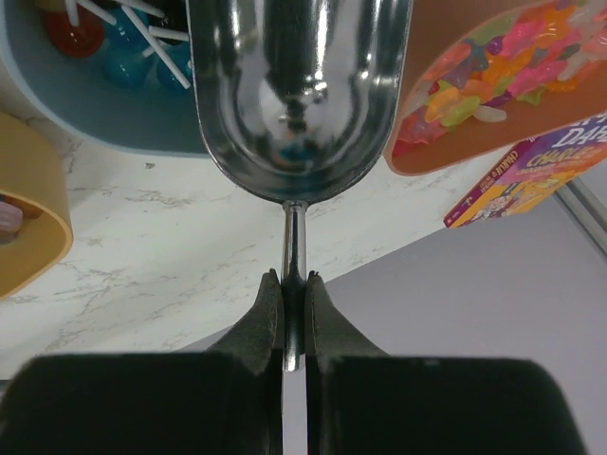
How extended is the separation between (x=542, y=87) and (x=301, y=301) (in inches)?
8.74

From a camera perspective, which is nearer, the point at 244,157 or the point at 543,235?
the point at 244,157

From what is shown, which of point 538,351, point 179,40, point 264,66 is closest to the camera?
point 264,66

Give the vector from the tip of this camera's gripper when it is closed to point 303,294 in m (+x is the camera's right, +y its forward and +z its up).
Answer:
(0.002, -0.032, 0.000)

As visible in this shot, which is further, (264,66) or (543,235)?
(543,235)

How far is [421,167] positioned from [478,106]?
5.2cm

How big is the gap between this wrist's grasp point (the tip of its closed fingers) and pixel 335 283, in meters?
0.41

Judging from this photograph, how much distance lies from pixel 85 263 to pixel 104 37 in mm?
180

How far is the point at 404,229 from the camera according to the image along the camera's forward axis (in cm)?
43.2

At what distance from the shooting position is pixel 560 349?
454mm

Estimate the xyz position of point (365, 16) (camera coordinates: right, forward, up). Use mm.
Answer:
(16, 93, 54)

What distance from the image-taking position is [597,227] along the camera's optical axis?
1.570 feet

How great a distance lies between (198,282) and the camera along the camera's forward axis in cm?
34.6

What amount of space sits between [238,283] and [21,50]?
0.31 metres

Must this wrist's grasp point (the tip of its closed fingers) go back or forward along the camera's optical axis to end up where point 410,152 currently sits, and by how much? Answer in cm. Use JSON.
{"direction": "forward", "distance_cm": 6.8}

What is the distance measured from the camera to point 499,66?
7.43 inches

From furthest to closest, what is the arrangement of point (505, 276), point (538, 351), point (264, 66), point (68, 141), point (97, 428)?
point (505, 276) > point (538, 351) > point (68, 141) > point (264, 66) > point (97, 428)

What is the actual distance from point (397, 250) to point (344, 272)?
0.11 meters

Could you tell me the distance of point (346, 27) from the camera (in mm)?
94

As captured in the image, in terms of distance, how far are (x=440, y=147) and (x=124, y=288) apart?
0.26 metres

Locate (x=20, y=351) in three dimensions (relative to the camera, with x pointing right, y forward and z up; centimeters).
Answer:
(-25.8, 33.6, -11.2)

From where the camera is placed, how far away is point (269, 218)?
11.41 inches

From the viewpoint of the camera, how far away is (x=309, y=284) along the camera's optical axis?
0.12 meters

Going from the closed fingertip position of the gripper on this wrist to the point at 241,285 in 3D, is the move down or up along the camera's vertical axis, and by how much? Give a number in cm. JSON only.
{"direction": "down", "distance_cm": 4.1}

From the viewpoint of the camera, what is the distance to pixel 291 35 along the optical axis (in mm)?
92

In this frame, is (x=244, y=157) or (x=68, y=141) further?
(x=68, y=141)

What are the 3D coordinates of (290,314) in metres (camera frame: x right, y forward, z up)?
(-0.003, 0.109, -0.025)
